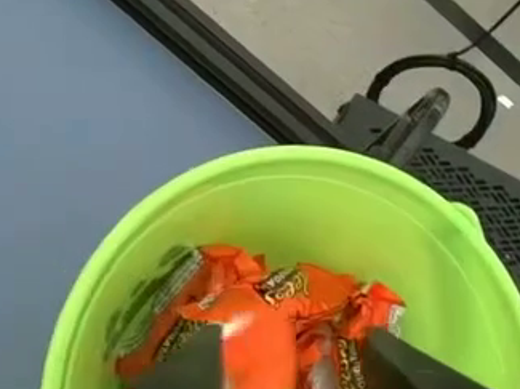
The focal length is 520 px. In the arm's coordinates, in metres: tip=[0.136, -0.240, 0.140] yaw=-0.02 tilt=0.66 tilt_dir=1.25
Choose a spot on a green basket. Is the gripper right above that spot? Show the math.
Green basket: pixel (284, 325)
Where the gripper would land: (235, 363)
Gap right in the image ≈ 0.019 m
Gap up in the image ≈ 0.013 m
Image right, in the arm's axes = (cos(yaw), sin(yaw)) = (cos(-0.02), sin(-0.02)) = (1.000, -0.020)
Image up, in the arm's axes = (-sin(yaw), cos(yaw)) = (0.020, 1.000)
Move = gap right * image right + gap up * image up = 0.019 * (1.000, -0.020) + 0.013 * (0.020, 1.000) = (0.019, 0.013) m
Goal = tip + move = (0.136, -0.240) + (0.019, 0.013) = (0.155, -0.227) m
Length of the move = sqrt(0.019^2 + 0.013^2) = 0.023 m
Lined up (within 0.02 m)? 0.023 >= 0.02, so no
